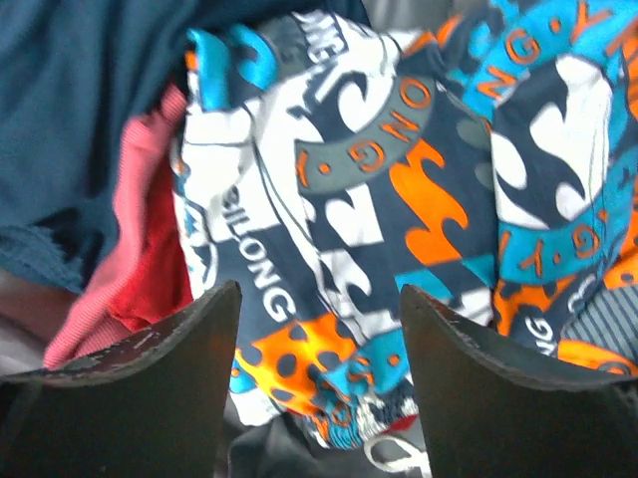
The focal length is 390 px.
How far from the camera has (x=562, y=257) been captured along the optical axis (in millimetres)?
214

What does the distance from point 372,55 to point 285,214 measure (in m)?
0.102

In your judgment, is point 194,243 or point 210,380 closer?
point 210,380

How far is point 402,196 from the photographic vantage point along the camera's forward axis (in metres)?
0.222

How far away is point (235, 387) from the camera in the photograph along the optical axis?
221mm

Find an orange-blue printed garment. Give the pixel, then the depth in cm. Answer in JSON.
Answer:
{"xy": [400, 200], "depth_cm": 22.2}

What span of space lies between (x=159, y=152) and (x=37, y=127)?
54mm

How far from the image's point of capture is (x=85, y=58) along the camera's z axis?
170 millimetres

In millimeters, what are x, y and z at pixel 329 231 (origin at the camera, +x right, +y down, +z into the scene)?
(4, -6, 213)

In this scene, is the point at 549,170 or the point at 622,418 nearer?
the point at 622,418

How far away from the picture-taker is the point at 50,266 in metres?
0.232

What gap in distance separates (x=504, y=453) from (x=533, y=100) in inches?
8.08

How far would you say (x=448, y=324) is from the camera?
100mm

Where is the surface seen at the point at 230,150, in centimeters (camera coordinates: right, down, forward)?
(-4.3, -4.4, 18.4)

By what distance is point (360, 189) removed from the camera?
223 mm

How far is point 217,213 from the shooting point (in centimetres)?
19.5

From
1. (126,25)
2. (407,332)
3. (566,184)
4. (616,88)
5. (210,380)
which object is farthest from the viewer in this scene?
(566,184)

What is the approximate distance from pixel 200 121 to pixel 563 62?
0.183 metres
